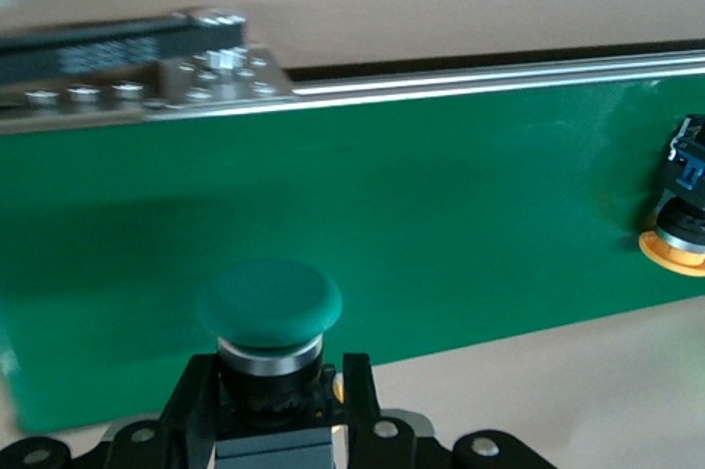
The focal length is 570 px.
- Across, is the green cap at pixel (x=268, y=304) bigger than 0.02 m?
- Yep
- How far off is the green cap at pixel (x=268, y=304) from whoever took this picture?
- 14.5 cm
